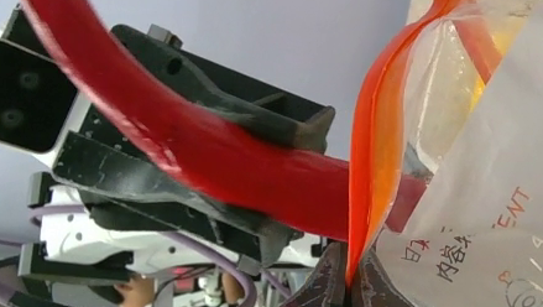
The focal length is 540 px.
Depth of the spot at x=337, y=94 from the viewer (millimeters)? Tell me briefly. The depth is 828 millimetres.
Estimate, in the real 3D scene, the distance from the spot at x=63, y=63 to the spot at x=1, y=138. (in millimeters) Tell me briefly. Roughly 134 millimetres in a straight line.
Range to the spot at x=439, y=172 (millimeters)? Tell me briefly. Somewhere near 140 millimetres.
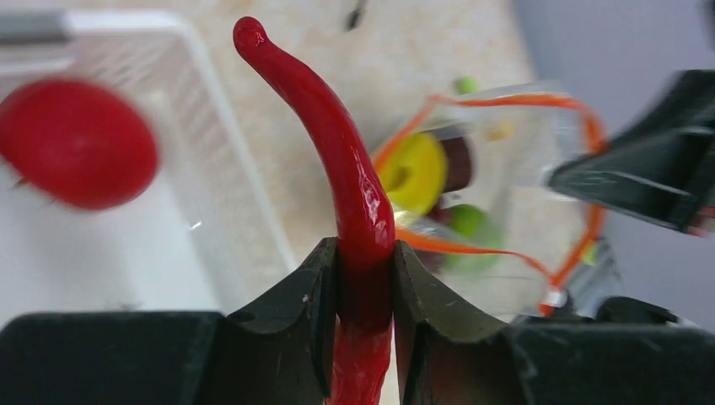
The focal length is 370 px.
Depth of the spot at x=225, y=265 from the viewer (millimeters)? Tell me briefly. The depth is 293 millimetres.
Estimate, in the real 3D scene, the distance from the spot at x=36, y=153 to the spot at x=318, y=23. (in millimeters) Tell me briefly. Roughly 300 millimetres in a straight line.
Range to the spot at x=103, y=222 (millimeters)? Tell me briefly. Somewhere near 251 millimetres.
